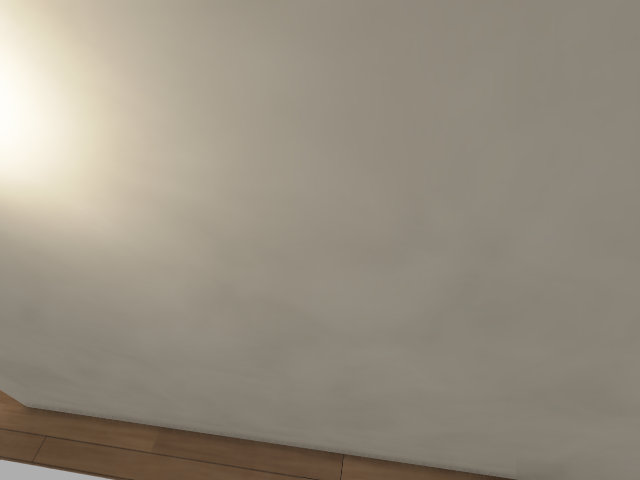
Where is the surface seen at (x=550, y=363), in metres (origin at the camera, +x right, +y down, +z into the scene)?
(0.570, 0.306, 1.077)

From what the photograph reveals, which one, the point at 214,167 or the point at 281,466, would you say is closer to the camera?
the point at 214,167

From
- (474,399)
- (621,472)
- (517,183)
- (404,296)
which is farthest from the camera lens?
(621,472)

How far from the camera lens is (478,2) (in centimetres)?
50.7

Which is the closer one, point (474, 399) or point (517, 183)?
point (517, 183)

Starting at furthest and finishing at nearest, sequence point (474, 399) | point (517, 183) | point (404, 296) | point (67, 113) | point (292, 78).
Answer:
point (474, 399), point (404, 296), point (67, 113), point (517, 183), point (292, 78)

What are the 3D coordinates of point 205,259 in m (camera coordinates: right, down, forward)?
(-0.261, 0.044, 0.991)

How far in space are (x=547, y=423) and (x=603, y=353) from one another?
45.7 cm

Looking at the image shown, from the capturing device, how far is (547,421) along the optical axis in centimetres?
133.3

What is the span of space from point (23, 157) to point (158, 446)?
167.7 cm

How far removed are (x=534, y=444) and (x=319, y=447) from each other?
0.889 m

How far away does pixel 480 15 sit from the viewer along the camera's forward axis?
0.517m

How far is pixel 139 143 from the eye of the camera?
76.0 centimetres

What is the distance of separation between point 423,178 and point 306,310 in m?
0.505

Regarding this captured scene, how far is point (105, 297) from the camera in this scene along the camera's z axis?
47.69 inches

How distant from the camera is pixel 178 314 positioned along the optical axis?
1.214m

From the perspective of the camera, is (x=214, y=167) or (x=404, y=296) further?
(x=404, y=296)

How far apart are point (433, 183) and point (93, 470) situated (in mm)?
2137

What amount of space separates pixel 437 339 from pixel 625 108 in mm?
670

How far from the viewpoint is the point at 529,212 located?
2.392 feet

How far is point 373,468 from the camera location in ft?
6.212

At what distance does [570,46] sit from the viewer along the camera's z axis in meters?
0.526

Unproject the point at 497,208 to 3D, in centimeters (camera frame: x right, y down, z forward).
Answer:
(29.9, -5.3, 73.4)
